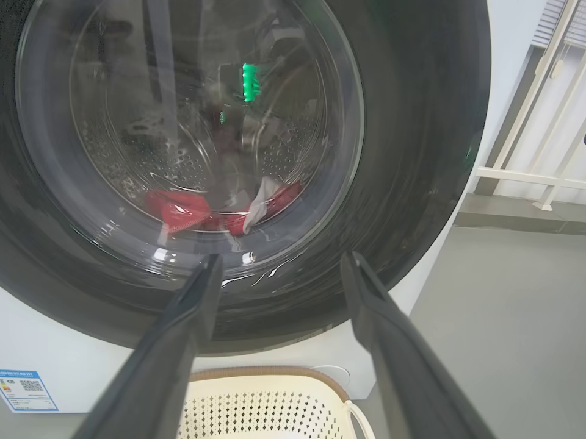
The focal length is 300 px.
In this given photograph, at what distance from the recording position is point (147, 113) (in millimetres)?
341

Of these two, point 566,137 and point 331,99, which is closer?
point 331,99

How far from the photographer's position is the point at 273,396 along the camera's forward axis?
45.9cm

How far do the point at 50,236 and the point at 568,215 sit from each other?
6.567ft

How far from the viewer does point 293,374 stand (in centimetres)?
44.6

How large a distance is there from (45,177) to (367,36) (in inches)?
12.64

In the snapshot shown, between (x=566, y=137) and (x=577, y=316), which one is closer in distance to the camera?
(x=577, y=316)

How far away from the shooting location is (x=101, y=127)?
33.4 centimetres

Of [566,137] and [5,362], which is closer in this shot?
[5,362]

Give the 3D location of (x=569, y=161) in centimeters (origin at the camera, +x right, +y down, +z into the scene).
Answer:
(131.6, -27.9, 141.2)

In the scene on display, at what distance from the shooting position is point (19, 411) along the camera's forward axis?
423 mm

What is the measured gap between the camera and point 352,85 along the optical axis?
0.947 feet

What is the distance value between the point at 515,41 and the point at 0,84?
1.489 feet

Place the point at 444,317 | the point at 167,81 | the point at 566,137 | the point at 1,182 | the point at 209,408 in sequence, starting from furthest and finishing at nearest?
1. the point at 566,137
2. the point at 444,317
3. the point at 209,408
4. the point at 167,81
5. the point at 1,182

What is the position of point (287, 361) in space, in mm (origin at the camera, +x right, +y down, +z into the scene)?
(-8, 224, 451)

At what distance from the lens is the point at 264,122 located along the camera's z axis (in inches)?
14.06

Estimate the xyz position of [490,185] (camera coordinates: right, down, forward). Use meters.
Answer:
(1.032, -0.178, 1.567)

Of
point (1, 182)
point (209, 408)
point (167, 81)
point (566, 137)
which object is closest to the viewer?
point (1, 182)

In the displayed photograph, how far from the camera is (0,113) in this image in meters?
0.24

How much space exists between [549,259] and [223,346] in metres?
1.47

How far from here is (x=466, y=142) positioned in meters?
0.26

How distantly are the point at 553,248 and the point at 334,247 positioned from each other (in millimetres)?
1523

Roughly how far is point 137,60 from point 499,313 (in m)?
1.07
